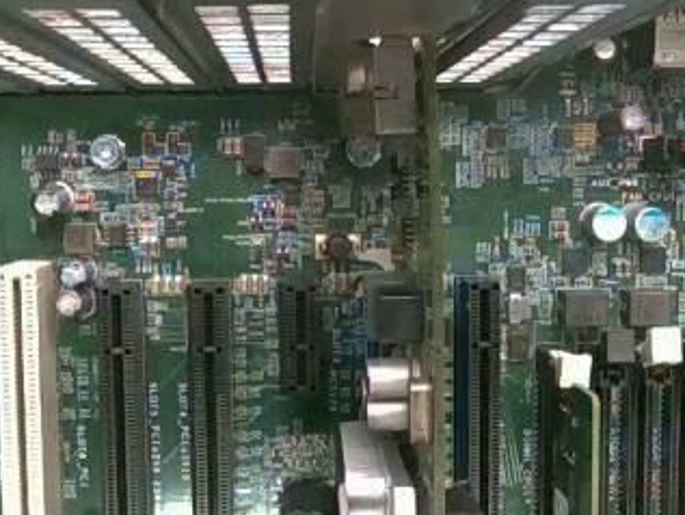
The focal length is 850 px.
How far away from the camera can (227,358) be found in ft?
0.648

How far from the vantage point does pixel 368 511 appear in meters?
0.125

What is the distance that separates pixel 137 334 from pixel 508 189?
9.2cm

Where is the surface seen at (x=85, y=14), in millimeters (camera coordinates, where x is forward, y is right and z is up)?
(103, -32, 30)

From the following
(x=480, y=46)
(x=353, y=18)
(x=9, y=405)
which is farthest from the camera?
(x=9, y=405)

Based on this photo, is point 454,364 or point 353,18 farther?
point 454,364

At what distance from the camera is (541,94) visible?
0.197m

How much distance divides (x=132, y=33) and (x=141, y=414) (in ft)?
0.350

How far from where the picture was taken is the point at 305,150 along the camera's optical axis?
19.5cm

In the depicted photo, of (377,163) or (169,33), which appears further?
(377,163)

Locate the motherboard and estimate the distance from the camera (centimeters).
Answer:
[290,243], 19.6 centimeters

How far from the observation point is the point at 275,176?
195mm

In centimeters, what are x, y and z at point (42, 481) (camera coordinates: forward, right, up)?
(18.8, -6.6, -4.9)

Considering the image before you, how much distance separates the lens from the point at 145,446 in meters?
0.198

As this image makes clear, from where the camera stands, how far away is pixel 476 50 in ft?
0.432

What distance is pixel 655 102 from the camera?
0.198m

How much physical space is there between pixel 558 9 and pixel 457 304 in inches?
4.05
